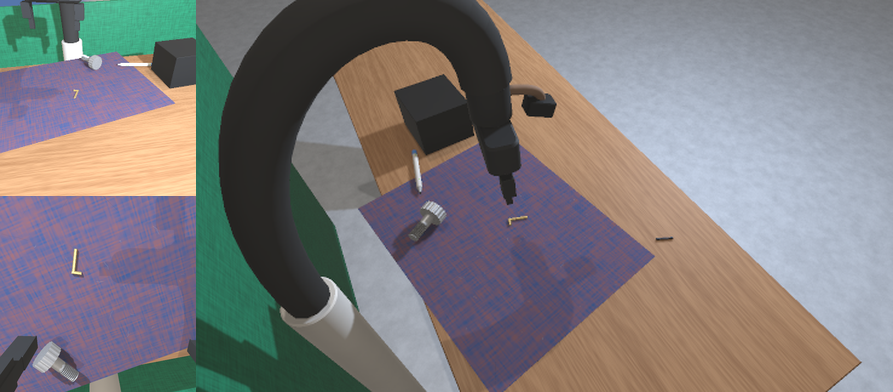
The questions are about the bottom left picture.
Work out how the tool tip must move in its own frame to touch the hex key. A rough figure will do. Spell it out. Five centimetres to the left, three centimetres up and seventeen centimetres forward
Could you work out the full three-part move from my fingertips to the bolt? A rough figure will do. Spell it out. Nine centimetres to the left, twelve centimetres down and thirteen centimetres forward
